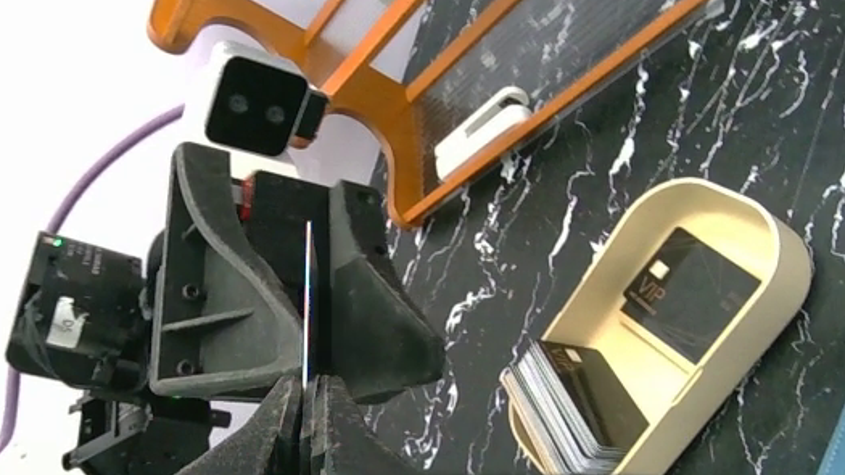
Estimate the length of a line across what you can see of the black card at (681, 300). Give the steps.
Real span ≈ 5.8 cm
Edges: (656, 335), (718, 253)
Span in pixels = sqrt((718 - 656)^2 + (335 - 253)^2) = 103 px
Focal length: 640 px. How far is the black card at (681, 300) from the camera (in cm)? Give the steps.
Depth = focal length * real span / span in pixels = 640 * 5.8 / 103 = 36.0 cm
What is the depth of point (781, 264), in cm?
30.1
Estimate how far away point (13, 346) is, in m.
0.312
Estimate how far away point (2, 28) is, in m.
0.622
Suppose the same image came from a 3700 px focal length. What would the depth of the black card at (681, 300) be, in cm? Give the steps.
Depth = focal length * real span / span in pixels = 3700 * 5.8 / 103 = 208.3 cm
